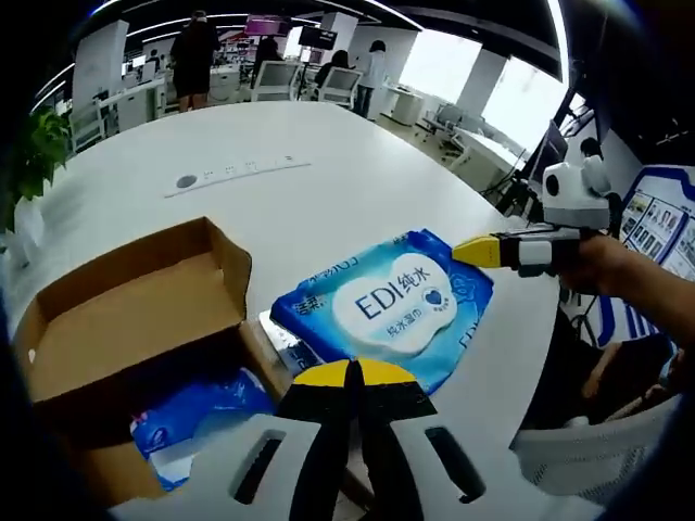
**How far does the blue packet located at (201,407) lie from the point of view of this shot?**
9.8 cm

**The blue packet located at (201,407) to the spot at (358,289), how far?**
14.1 cm

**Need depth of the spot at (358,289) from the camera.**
16.4 cm

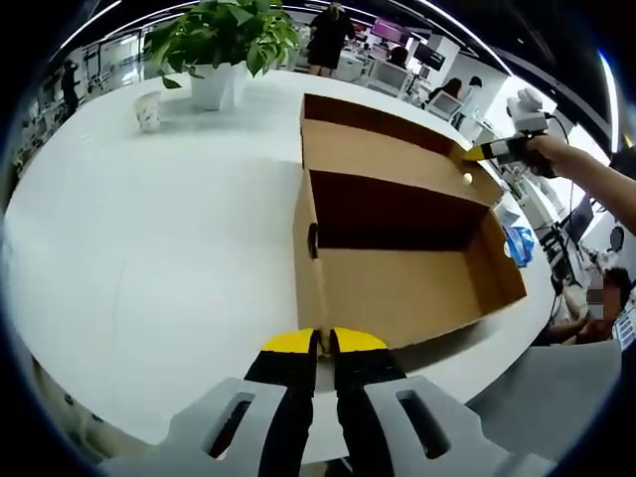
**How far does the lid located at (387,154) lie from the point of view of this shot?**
27.1 cm

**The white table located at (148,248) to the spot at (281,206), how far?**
18.5 cm

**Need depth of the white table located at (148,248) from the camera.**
18.5 cm

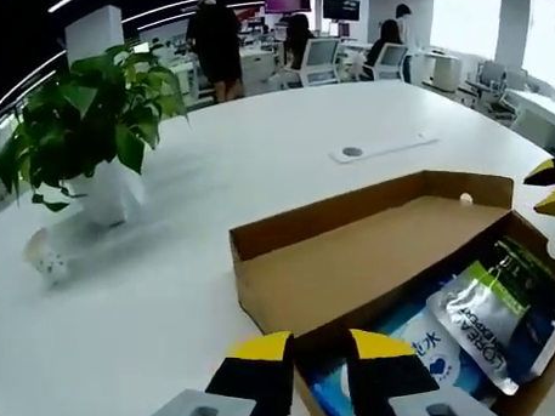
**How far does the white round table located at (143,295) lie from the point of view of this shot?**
29.8 cm

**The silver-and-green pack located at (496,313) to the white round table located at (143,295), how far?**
39.7 cm

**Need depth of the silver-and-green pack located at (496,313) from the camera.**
14.5 cm

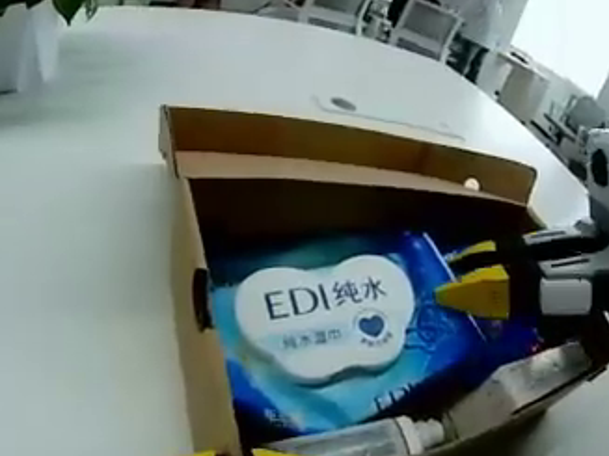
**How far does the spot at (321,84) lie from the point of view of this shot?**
63.4 cm

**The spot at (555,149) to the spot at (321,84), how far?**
462.7 cm

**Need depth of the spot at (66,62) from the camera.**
49.7 cm

